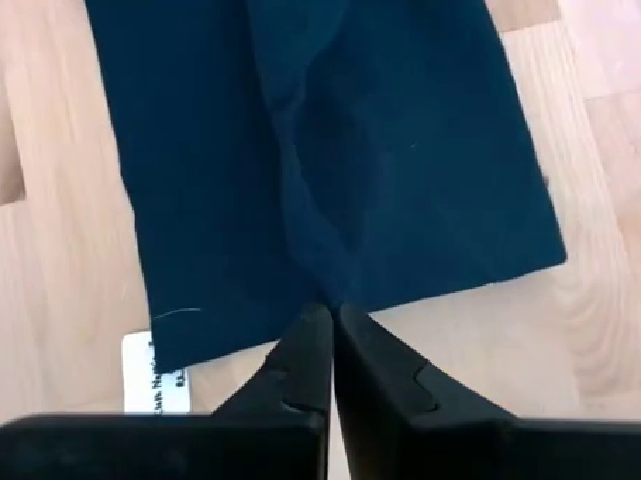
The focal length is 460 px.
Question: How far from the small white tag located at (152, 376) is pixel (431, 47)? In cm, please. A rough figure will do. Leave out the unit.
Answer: 25

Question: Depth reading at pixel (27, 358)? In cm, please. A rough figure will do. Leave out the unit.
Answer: 25

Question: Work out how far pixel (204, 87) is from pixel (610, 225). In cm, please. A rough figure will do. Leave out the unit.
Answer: 25

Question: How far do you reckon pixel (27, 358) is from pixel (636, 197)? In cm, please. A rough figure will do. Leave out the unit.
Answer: 36

